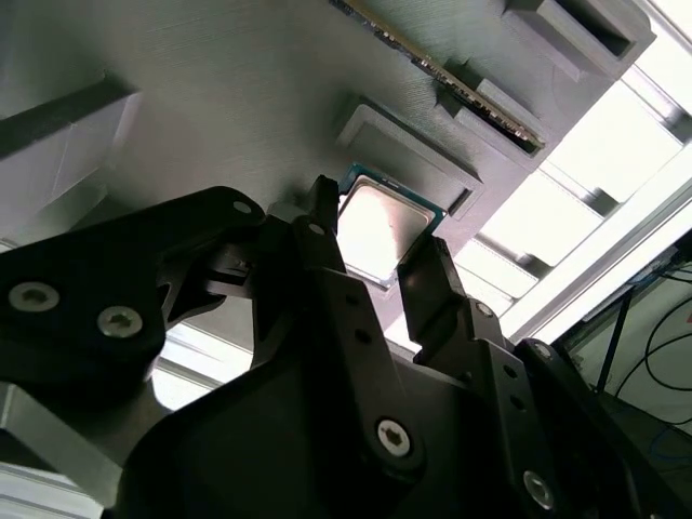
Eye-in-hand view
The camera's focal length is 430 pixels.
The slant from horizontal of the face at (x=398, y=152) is 0 degrees.
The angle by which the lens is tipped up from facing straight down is 35 degrees.
